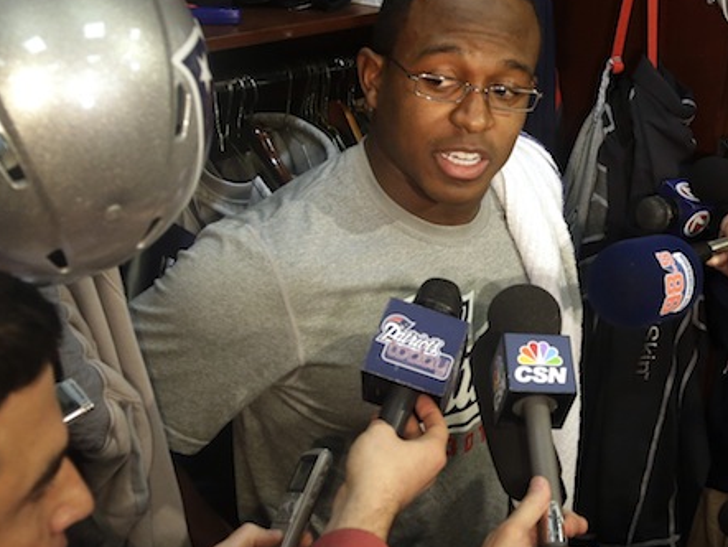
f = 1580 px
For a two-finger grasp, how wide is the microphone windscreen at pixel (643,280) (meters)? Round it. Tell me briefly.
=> 0.1 metres, roughly.
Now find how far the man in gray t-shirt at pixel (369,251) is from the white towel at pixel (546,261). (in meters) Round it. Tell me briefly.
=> Estimated: 0.2 metres.
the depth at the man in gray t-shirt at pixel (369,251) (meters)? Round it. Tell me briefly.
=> It's about 1.6 metres away.
